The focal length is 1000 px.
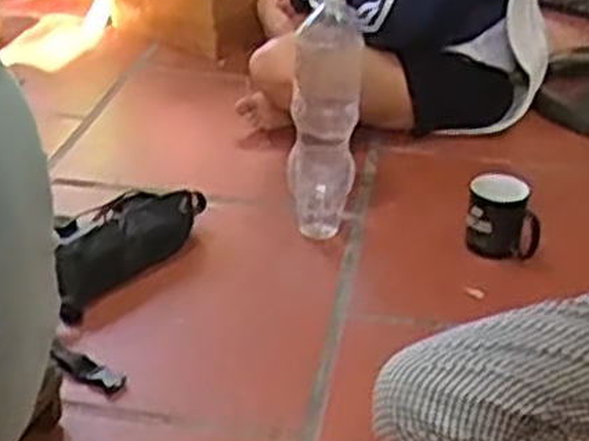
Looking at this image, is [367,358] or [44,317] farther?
[367,358]

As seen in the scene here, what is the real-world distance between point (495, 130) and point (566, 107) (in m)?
0.173

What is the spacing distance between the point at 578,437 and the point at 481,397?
9.3cm

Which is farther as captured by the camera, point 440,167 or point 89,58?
point 89,58

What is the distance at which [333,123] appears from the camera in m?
1.536

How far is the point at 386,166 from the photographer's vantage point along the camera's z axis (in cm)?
162.7

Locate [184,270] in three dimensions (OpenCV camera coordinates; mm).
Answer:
(-158, 72, 1426)

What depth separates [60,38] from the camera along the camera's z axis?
84.33 inches

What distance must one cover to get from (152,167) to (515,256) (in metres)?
0.677

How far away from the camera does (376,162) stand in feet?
5.661

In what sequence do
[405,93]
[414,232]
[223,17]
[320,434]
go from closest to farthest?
[320,434]
[414,232]
[405,93]
[223,17]

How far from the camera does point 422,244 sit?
141.2cm

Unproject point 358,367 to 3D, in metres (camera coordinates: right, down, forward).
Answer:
(0.073, 0.166, 1.126)

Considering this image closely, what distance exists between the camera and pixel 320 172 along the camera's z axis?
1.443m

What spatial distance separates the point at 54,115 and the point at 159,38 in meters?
0.292

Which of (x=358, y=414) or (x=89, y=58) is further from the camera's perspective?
(x=89, y=58)

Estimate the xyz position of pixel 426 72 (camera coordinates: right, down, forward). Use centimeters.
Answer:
(23.1, -25.8, 175.1)

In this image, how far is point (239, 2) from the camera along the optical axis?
2.046 meters

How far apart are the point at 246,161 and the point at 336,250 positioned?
0.307 meters

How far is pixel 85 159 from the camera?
5.949ft

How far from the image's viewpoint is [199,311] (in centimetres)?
141.8

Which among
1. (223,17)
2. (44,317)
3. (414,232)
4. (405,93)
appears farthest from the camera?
(223,17)

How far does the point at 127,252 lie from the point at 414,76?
687mm
